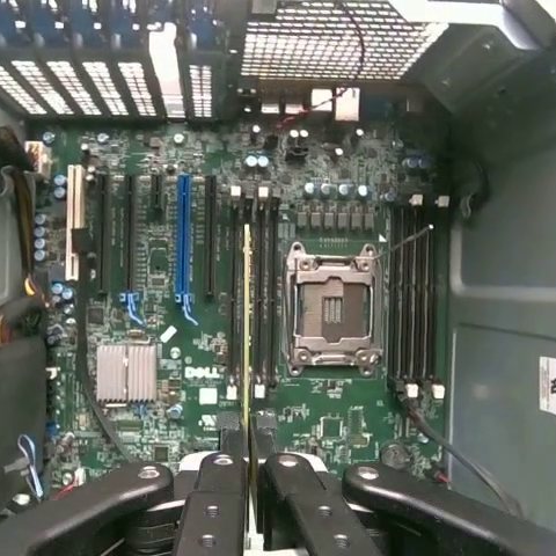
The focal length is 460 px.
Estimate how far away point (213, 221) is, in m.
0.347
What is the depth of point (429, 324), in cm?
35.0
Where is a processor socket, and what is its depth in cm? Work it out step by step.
Position in the image: (333, 294)
Endpoints: (334, 256), (334, 365)
Size in the image = 365 - 256 = 109 px
Physical size ≈ 8.3 cm
Depth = focal length · physical size / size in the image = 460 · 8.3 / 109 = 35.0 cm
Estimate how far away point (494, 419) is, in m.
0.299
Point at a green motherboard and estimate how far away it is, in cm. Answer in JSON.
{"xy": [202, 329], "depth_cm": 35.0}
